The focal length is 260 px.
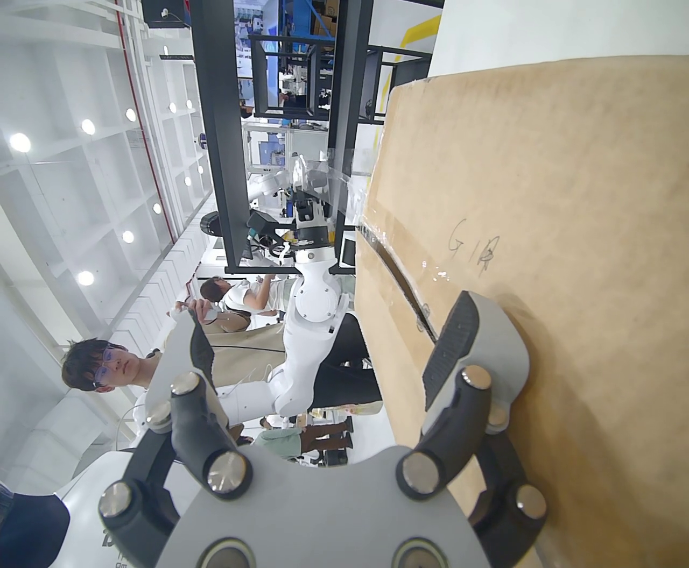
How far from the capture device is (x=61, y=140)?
139.56 inches

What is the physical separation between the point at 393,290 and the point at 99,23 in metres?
6.872

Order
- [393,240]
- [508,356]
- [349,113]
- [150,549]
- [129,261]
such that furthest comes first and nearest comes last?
[129,261] > [349,113] > [393,240] > [508,356] > [150,549]

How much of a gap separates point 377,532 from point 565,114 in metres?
0.116

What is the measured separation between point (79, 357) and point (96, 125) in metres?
5.411

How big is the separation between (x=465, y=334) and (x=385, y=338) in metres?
0.132

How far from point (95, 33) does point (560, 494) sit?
6.750 m

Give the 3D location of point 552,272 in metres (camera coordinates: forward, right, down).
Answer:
(0.078, 0.066, -0.005)

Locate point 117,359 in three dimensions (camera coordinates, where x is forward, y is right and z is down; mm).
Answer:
(937, -790, 258)

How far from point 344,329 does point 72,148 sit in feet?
17.664

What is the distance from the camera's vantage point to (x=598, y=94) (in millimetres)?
61

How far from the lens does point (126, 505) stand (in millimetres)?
58

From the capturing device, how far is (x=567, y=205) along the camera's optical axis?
7.2 centimetres

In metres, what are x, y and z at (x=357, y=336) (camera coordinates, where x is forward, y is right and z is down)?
(1.051, 0.084, 0.203)

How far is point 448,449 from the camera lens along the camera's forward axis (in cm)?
6.2

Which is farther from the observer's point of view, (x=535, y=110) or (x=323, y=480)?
(x=535, y=110)

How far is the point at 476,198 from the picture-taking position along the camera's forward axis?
113 millimetres

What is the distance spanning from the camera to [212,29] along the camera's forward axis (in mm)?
533

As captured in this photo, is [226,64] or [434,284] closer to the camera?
[434,284]

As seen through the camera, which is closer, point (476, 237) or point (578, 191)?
point (578, 191)

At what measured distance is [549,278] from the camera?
78 mm

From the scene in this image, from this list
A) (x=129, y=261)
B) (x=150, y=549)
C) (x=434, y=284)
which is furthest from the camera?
(x=129, y=261)

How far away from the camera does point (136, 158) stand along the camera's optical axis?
497.4 centimetres
